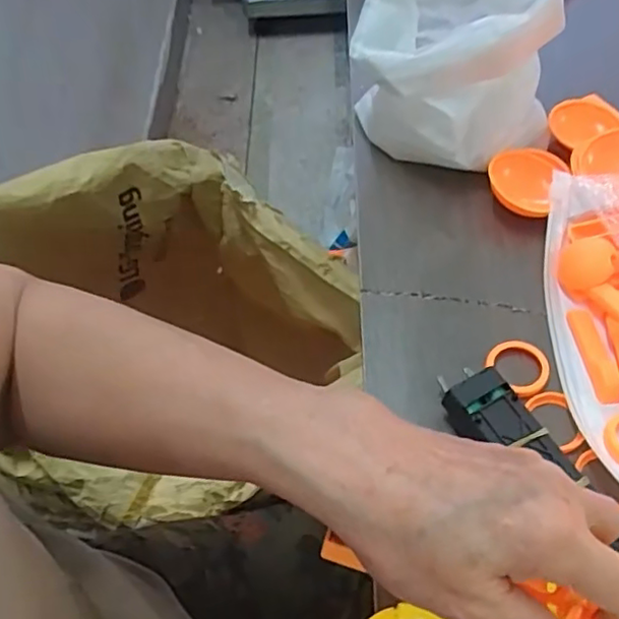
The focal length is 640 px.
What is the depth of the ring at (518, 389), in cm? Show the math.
Edge pixels: (496, 344), (545, 389)
Physical size ≈ 3.7 cm
Size in the image = √((545 - 496)² + (389 - 344)²) = 67 px
Distance from the camera = focal length × physical size / size in the image = 640 × 3.7 / 67 = 35.3 cm
